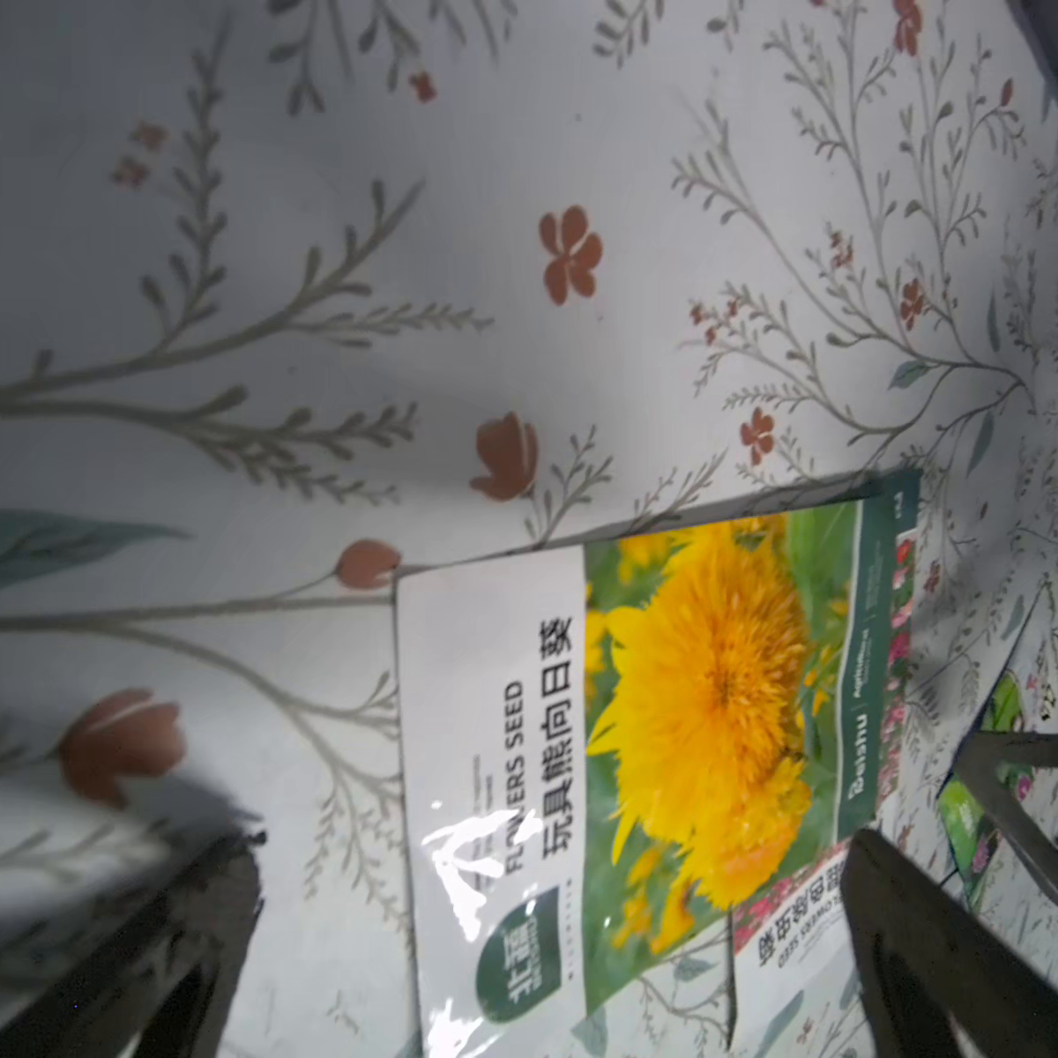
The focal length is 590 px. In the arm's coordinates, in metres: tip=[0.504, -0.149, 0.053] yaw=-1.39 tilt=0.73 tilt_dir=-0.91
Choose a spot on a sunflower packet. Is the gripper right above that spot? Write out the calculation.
Sunflower packet: pixel (652, 729)
Spot straight below the gripper: (447, 781)
Error right in the picture ≈ 0.058 m
Error up in the picture ≈ -0.006 m (measured parallel to the ground, though from here the point appears above the landing spot)
Picture right, in the arm's axes = (cos(yaw), sin(yaw)) = (cos(-1.39), sin(-1.39)) = (0.180, -0.984)
Picture up, in the arm's axes = (-sin(yaw), cos(yaw)) = (0.984, 0.180)
Move = error right * picture right + error up * picture up = 0.058 * (0.180, -0.984) + (-0.006) * (0.984, 0.180) = (0.005, -0.058) m
Goal = tip + move = (0.504, -0.149) + (0.005, -0.058) = (0.509, -0.207) m
Distance to move = sqrt(0.005^2 + (-0.058)^2) = 0.058 m
Lined up (within 0.02 m)? 0.058 >= 0.02, so no
